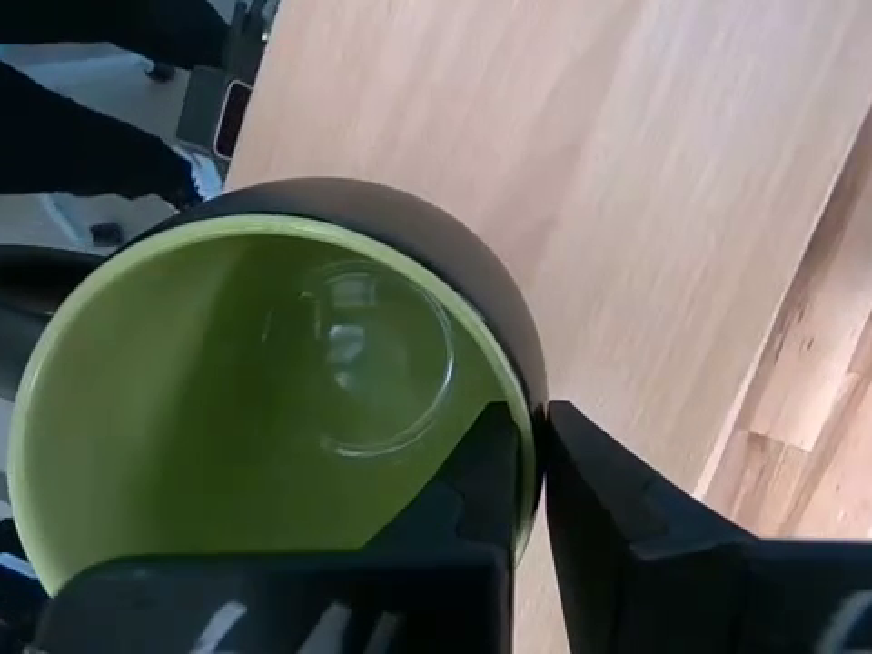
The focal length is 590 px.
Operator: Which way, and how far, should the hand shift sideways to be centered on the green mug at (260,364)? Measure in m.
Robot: 0.07 m to the left
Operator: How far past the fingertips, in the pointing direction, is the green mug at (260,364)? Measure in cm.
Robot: 4 cm
